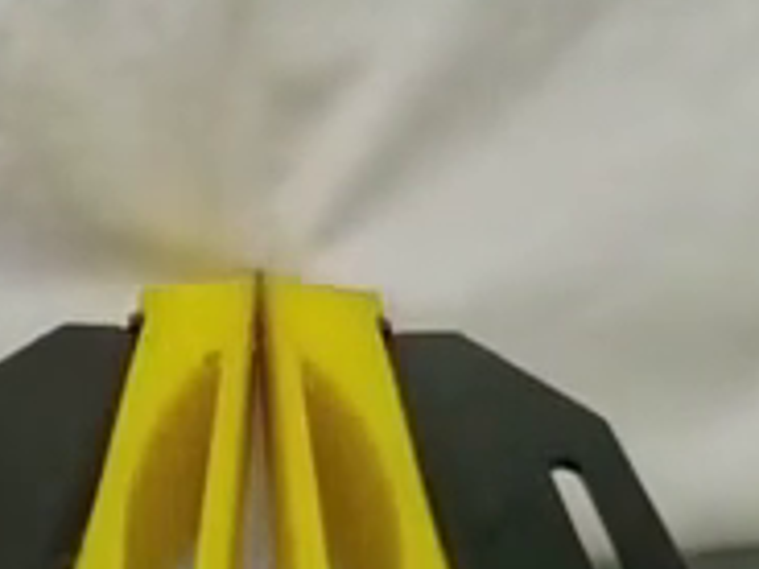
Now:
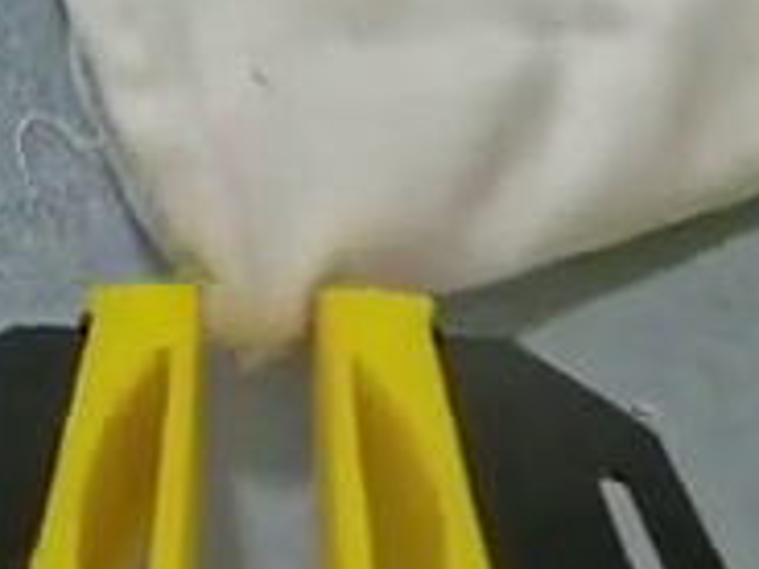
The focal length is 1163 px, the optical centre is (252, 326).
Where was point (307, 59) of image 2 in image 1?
out of view
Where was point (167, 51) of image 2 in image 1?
out of view
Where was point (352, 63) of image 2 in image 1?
out of view
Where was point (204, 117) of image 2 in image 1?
out of view
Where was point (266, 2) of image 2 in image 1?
out of view
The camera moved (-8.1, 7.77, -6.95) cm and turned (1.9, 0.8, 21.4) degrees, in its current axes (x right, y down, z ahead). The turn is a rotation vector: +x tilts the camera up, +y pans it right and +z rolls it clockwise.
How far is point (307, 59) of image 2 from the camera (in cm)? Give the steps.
Same point in image 1: out of view, so can't triangulate
Depth by eye ≈ 24.7 cm
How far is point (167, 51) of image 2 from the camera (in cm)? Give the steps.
Same point in image 1: out of view, so can't triangulate
Depth by eye ≈ 23.0 cm
